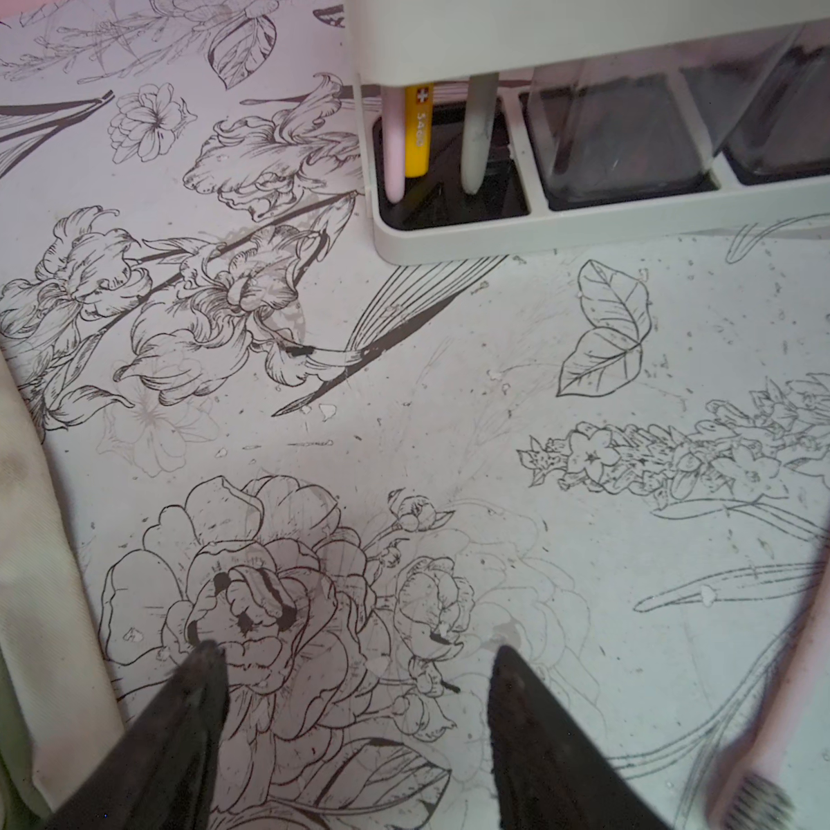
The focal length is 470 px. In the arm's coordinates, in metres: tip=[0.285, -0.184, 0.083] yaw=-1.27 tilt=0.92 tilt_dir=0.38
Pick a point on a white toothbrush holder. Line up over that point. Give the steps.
White toothbrush holder: pixel (469, 244)
Where the gripper would land: (379, 659)
Offset right in the picture: about 0.045 m
Offset up in the picture: about 0.156 m
Picture right, in the arm's axes = (cos(yaw), sin(yaw)) = (cos(-1.27), sin(-1.27)) = (0.296, -0.955)
Picture up, in the arm's axes = (-sin(yaw), cos(yaw)) = (0.955, 0.296)
Move = offset right * picture right + offset up * picture up = 0.045 * (0.296, -0.955) + 0.156 * (0.955, 0.296) = (0.162, 0.003) m
Target = tip + move = (0.285, -0.184) + (0.162, 0.003) = (0.447, -0.181) m
Length of the move = sqrt(0.162^2 + 0.003^2) = 0.162 m
Already lined up (within 0.02 m)? 0.162 >= 0.02, so no
